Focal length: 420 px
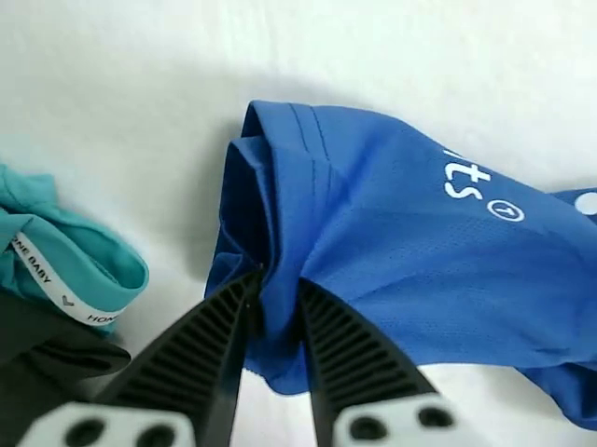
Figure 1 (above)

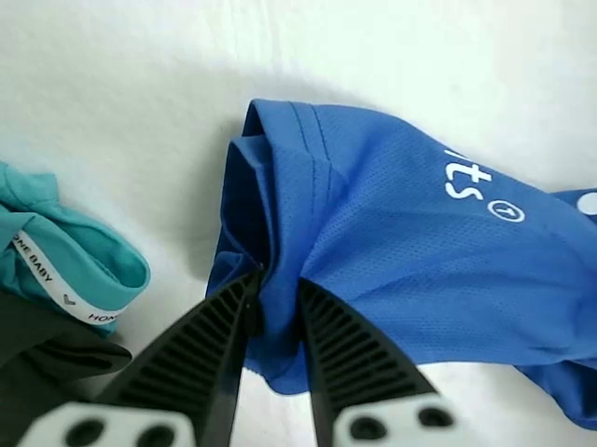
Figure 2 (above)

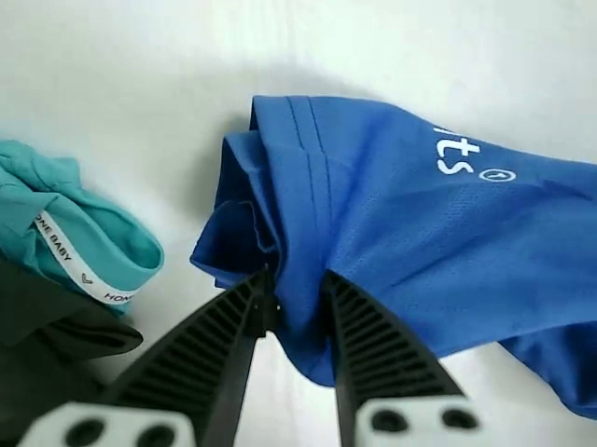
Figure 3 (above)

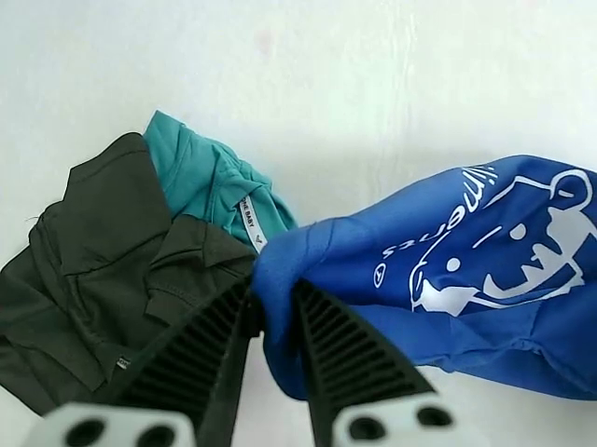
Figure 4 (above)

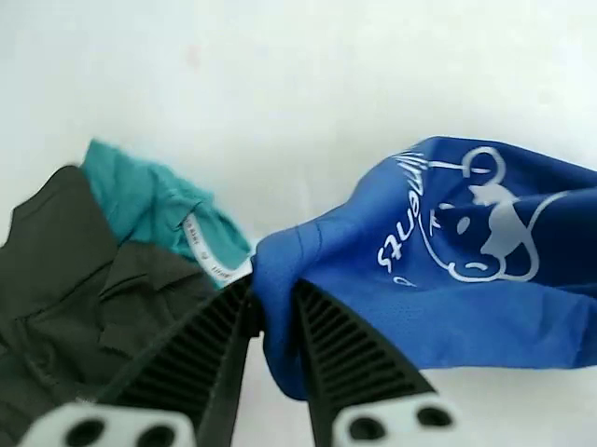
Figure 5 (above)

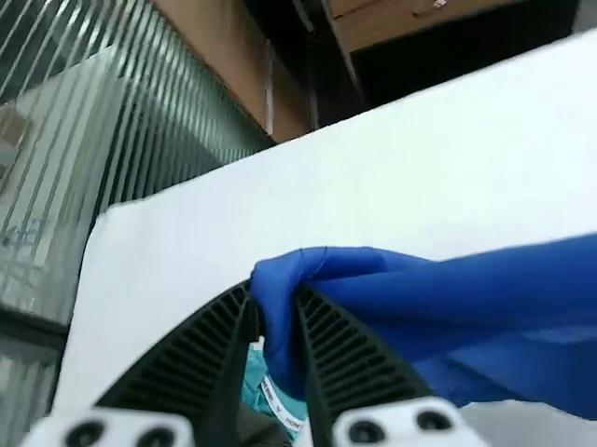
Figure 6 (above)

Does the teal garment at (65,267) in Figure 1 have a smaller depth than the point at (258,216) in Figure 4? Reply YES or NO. YES.
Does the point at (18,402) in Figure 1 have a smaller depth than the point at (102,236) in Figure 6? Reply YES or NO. YES.
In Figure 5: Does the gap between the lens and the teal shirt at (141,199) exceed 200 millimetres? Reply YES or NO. YES.
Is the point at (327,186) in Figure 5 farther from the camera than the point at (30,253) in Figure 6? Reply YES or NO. NO.
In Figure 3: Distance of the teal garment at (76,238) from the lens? 169 millimetres.
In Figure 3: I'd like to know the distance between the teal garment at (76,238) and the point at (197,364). 104 millimetres.
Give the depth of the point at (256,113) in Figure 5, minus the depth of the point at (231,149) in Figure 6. -708 millimetres.
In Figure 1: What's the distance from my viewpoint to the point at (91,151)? 163 millimetres.
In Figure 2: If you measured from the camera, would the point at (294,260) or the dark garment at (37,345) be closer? The point at (294,260).
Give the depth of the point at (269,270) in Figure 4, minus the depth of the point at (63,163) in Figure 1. -40 millimetres.
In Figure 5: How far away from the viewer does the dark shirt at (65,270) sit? 288 millimetres.
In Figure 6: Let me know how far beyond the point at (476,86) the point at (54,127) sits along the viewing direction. 173 millimetres.
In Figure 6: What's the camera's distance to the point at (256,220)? 480 millimetres.
